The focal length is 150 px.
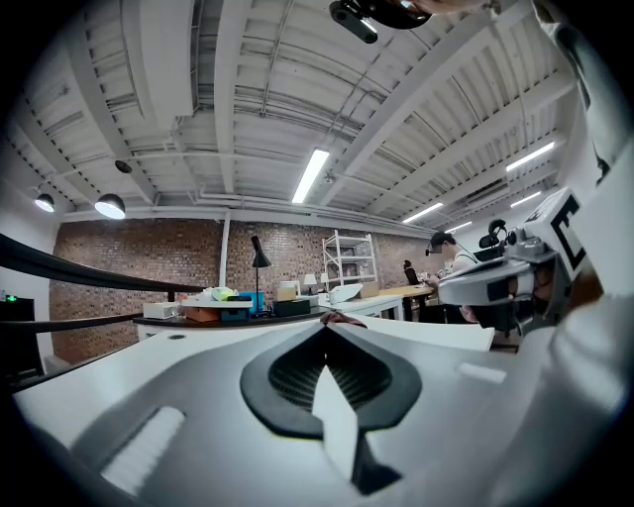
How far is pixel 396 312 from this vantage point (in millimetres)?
1071

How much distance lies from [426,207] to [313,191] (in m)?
3.365

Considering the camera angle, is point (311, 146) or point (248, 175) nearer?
point (311, 146)

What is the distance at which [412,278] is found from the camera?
9.450 feet

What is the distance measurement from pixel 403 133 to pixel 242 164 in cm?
269.0

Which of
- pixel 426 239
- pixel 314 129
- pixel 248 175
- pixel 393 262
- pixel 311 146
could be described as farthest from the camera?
pixel 426 239

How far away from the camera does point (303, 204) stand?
121.61 inches

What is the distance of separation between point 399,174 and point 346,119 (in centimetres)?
173.2

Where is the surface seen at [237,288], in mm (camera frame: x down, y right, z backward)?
(718, -1564, -2569)

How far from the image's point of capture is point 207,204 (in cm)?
258.1

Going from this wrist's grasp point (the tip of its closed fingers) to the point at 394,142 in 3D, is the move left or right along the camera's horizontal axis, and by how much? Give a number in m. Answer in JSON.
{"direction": "right", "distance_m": 1.208}

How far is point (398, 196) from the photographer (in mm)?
3151

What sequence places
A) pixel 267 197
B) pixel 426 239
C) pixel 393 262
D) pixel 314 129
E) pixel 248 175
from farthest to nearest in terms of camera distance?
pixel 426 239
pixel 393 262
pixel 267 197
pixel 248 175
pixel 314 129

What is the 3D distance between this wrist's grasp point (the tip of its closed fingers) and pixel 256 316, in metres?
0.843

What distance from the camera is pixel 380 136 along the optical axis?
1633 millimetres

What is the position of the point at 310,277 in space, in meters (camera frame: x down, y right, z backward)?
(0.449, -0.160, -2.445)

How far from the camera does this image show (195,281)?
7.573 ft

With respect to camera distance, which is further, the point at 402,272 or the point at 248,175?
the point at 402,272

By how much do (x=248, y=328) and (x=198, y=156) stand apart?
8.824 ft

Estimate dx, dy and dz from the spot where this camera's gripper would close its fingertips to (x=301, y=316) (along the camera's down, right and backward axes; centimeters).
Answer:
(31.9, -11.3, -69.3)

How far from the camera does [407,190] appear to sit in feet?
9.913

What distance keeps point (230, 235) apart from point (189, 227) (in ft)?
2.953

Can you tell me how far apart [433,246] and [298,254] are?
2.595 meters

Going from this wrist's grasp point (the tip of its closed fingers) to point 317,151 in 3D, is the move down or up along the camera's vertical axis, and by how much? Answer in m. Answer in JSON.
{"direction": "up", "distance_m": 1.217}

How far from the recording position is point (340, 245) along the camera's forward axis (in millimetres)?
3490

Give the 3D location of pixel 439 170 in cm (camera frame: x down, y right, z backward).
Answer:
(-159.0, 236.3, -230.2)

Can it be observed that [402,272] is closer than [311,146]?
No
